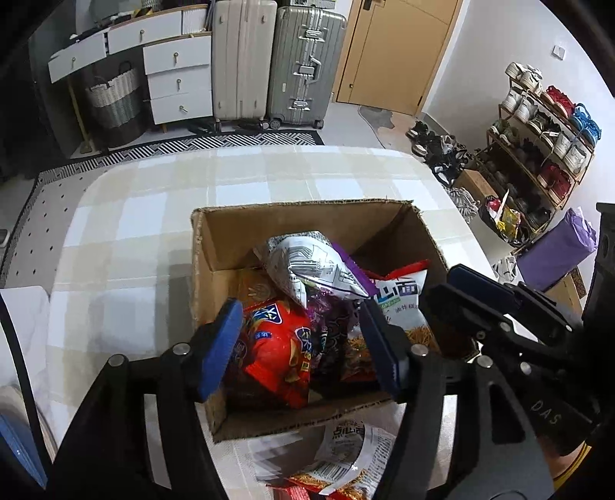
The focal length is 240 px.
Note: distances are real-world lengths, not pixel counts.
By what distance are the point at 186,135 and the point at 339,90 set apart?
1.370m

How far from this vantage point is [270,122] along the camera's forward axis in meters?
1.286

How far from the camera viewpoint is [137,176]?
0.314 meters

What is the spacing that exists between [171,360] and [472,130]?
239.4cm

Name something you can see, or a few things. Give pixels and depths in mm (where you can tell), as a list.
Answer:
- cardboard box [215,246]: 202 mm
- dark purple packet [334,339]: 166 mm
- white-and-grey crinkled bag [308,265]: 158 mm
- checked counter [135,215]: 271 mm
- shoe rack [538,141]
- red snack bag [277,354]

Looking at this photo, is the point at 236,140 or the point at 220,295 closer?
the point at 220,295

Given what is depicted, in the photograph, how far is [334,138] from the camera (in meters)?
1.427

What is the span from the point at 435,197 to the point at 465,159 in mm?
1536

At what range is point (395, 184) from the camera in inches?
15.43

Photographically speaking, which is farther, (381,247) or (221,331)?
(381,247)

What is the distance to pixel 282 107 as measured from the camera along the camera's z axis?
121.3 cm

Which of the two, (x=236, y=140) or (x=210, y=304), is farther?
(x=236, y=140)

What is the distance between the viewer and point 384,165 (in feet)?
1.372

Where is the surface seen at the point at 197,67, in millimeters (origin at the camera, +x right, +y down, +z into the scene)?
(-509, -869, 856)

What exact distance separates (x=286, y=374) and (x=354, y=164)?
1.198 ft

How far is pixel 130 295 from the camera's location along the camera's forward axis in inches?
8.35

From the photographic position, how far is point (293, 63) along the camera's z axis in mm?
990

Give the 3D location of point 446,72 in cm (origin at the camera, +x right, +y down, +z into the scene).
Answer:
(148.2, -174.1, 159.9)
